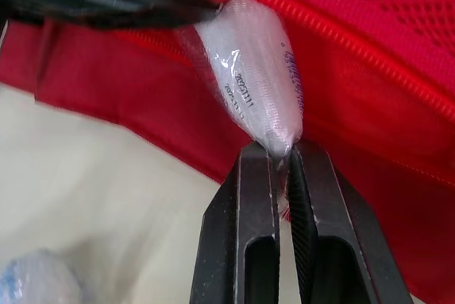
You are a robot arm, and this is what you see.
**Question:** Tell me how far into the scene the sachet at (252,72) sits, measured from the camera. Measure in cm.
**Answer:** 8.2

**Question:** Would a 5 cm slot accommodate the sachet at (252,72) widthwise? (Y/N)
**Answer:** Y.

